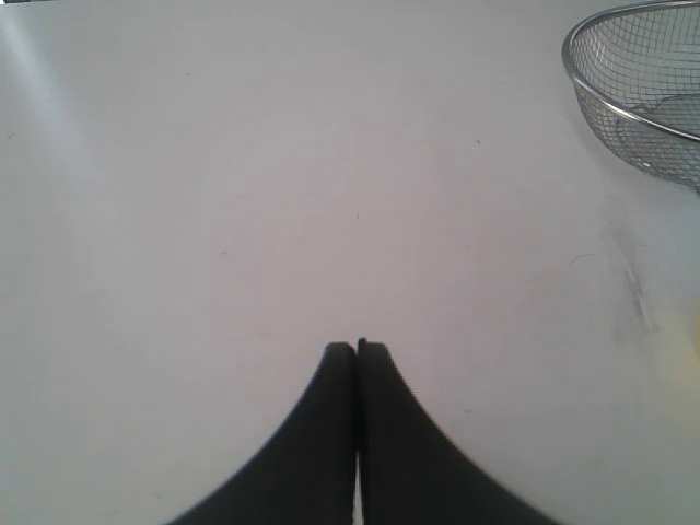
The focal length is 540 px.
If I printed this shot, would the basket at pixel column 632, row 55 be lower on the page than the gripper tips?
No.
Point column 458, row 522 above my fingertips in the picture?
No.
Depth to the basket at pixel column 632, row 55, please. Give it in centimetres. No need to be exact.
~42 cm.
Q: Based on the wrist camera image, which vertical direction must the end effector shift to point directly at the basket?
Up.
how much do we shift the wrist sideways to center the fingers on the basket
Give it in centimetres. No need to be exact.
22 cm right.
